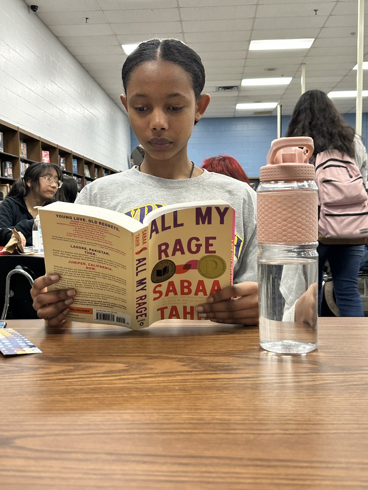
Q: Measure longest side of the clear water bottle @ x=288, y=249.
A) 1.149 m
B) 2.301 m
C) 0.574 m
D) 0.287 m
A: D
Q: Please work out how wide the clear water bottle @ x=288, y=249 is.
A) 0.077 m
B) 0.048 m
A: A
